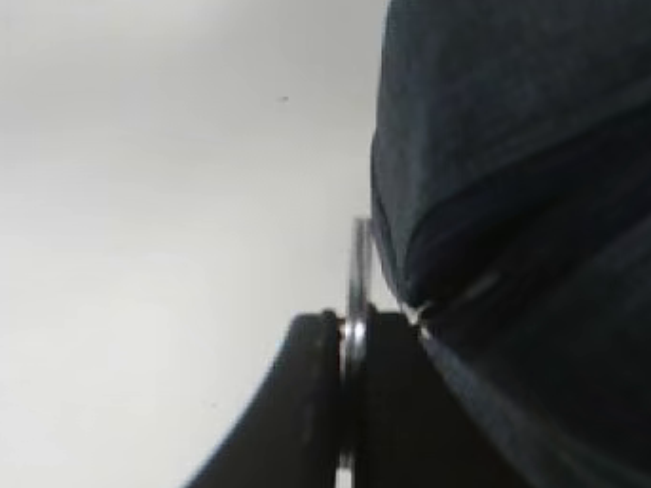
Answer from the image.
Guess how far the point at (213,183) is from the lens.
Around 29.9 centimetres.
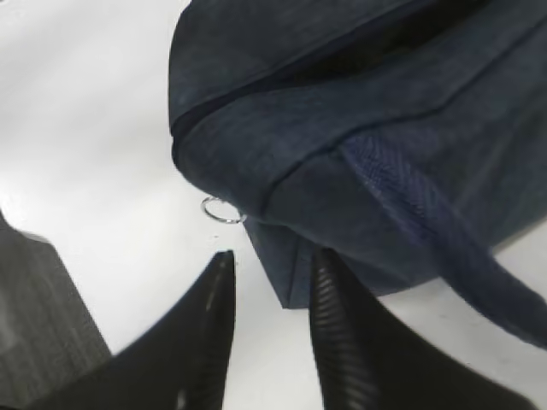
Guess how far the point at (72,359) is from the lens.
Around 115.2 centimetres.
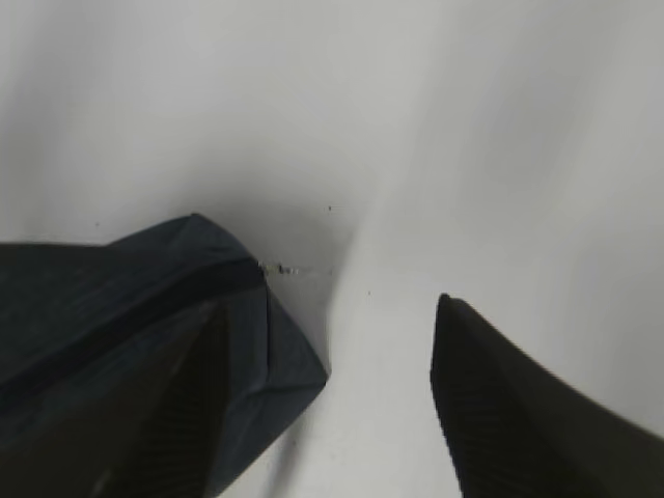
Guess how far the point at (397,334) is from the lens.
Around 28.6 centimetres.
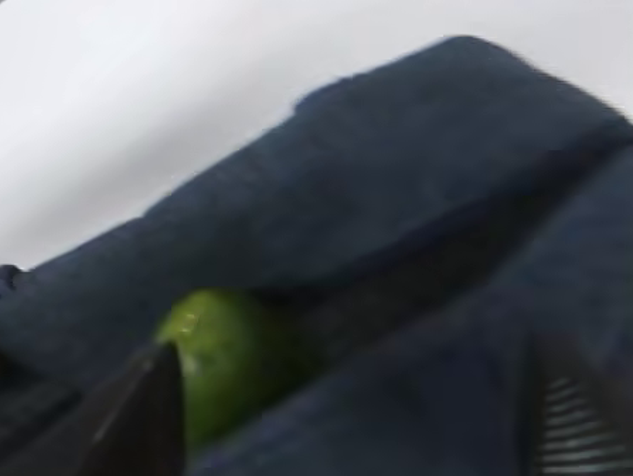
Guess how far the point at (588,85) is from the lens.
Around 36.2 centimetres.
